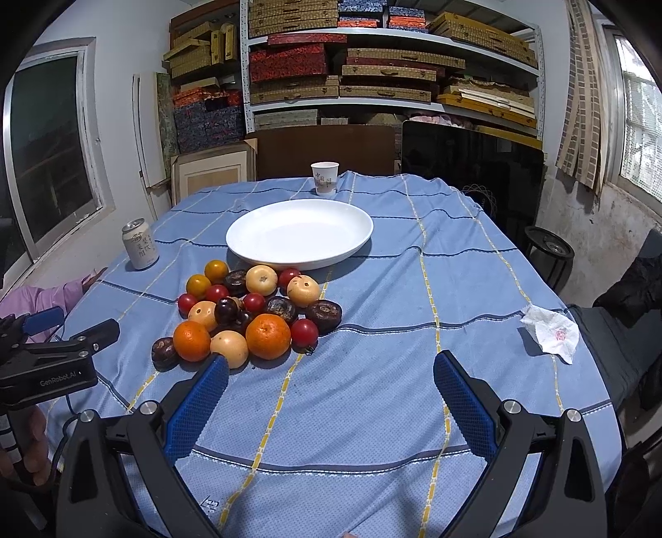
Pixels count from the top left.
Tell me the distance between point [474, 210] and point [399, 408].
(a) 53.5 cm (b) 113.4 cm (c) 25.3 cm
(a)

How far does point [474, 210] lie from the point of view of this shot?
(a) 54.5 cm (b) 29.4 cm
(a)

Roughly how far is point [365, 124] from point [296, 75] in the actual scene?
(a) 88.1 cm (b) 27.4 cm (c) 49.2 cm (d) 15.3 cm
(c)

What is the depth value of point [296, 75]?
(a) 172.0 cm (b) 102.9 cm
(b)

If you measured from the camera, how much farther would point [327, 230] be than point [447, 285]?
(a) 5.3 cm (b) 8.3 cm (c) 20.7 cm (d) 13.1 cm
(d)

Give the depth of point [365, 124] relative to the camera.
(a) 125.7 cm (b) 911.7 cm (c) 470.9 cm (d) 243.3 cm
(a)

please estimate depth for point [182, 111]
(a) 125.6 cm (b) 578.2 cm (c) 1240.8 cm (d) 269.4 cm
(a)

